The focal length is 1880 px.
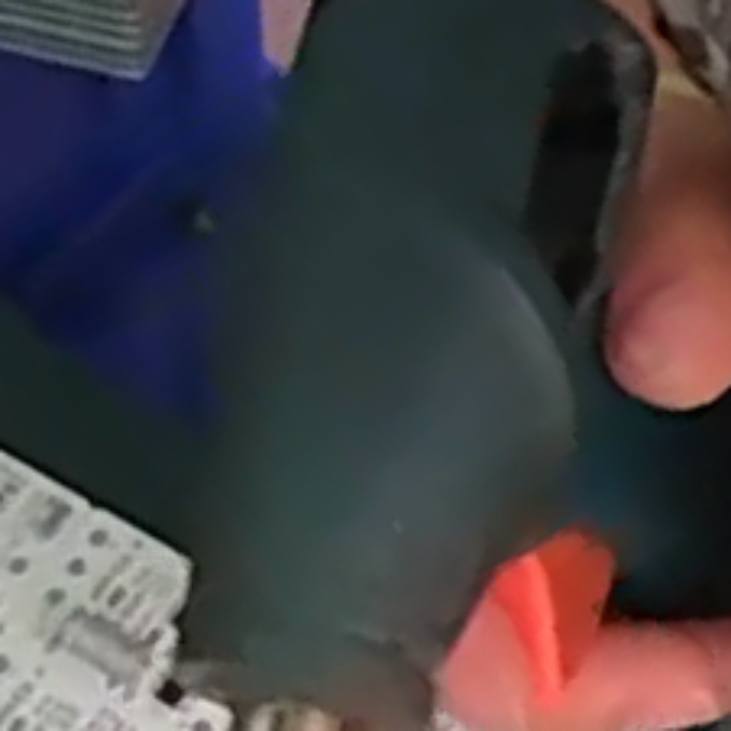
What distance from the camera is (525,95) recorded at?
0.672ft

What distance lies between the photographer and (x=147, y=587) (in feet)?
0.98

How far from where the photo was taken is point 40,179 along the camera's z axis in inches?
34.48

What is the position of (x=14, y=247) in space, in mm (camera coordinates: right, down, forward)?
(-167, -56, 892)

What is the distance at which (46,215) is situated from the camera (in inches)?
35.10

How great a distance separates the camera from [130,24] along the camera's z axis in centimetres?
80.2

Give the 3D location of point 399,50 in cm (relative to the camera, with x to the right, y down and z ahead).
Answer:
(0.4, -3.5, 20.8)

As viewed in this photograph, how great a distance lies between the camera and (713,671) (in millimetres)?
256

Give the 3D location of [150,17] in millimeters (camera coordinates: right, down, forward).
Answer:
(-93, -151, 807)

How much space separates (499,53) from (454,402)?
0.04 metres

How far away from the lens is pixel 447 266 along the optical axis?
0.20m

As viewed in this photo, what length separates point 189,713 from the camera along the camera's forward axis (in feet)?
0.94

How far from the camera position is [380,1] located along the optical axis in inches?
8.40

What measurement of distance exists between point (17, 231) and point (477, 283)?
71.4 centimetres
